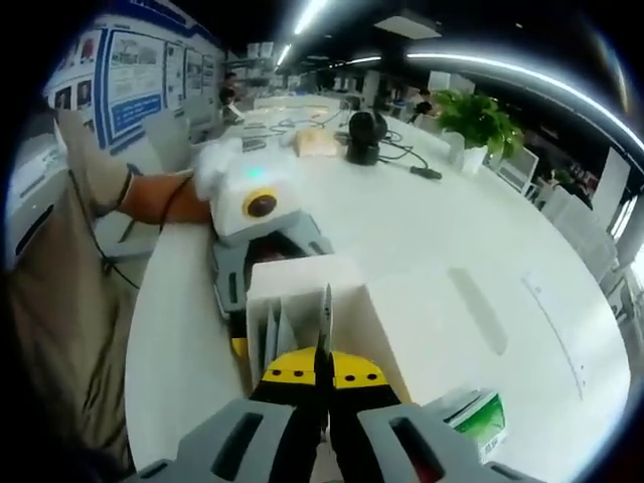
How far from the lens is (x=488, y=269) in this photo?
0.898 ft

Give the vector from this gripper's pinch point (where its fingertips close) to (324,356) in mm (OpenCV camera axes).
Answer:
(-15, 0, -29)

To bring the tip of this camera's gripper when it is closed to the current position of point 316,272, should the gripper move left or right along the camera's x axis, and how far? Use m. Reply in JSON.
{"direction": "left", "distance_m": 0.021}

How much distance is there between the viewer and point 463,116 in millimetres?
491

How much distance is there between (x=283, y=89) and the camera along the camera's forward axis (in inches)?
142.30

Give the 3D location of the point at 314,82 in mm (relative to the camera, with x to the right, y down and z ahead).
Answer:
(-425, -3848, 3837)

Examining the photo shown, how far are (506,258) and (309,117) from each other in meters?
1.046

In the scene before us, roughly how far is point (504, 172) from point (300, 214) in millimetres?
2762

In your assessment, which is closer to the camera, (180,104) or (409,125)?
(409,125)

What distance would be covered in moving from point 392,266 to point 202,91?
408.0 centimetres

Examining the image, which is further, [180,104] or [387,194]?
[180,104]

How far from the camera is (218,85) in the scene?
8.924ft

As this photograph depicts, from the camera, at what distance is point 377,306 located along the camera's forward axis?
0.125m

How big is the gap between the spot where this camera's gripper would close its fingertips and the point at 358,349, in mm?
14

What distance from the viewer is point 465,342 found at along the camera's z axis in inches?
4.20

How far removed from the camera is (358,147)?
0.475 metres

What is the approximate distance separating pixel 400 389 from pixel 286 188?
0.496 feet

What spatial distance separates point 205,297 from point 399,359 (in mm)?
195

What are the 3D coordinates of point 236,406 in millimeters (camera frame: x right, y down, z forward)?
(-33, 55, 53)

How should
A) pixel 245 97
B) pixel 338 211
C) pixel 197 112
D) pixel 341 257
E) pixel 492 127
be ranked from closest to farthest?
pixel 341 257
pixel 338 211
pixel 492 127
pixel 197 112
pixel 245 97

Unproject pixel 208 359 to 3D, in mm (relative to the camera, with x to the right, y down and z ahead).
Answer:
(-111, 100, 147)

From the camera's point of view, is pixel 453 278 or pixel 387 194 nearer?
pixel 453 278

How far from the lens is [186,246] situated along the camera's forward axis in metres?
0.242

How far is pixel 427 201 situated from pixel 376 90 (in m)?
5.072

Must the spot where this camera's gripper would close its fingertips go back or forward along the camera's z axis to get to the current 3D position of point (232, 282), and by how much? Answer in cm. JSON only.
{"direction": "forward", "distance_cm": 3.4}

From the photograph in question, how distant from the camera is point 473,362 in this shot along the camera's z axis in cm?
9.6

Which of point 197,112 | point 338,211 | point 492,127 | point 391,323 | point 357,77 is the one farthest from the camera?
point 357,77
